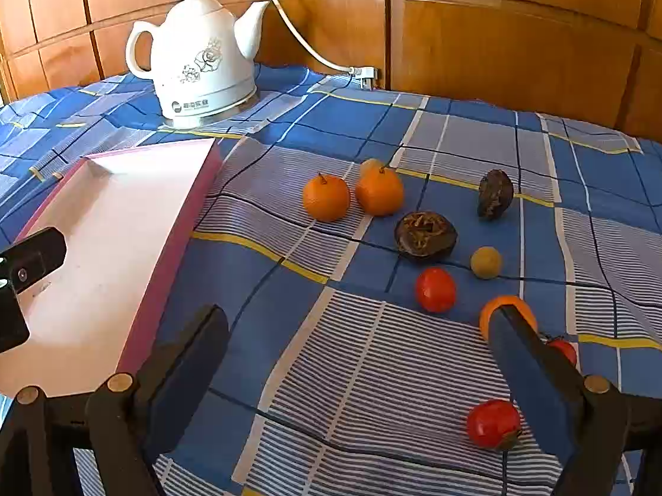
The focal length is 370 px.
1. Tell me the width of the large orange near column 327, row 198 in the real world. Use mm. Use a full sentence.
The width across the large orange near column 327, row 198 works out to 38 mm.
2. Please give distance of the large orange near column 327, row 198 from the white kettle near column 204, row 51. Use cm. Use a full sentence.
In the real scene, the large orange near column 327, row 198 and the white kettle near column 204, row 51 are separated by 28.2 cm, point to point.
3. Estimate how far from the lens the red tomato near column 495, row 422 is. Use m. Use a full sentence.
Measured from the camera, the red tomato near column 495, row 422 is 0.147 m away.
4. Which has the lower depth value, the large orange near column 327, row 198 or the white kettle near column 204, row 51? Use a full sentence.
In this photo, of the large orange near column 327, row 198 and the white kettle near column 204, row 51, the one closer to the camera is the large orange.
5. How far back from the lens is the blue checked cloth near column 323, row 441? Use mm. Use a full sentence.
The depth of the blue checked cloth near column 323, row 441 is 156 mm.
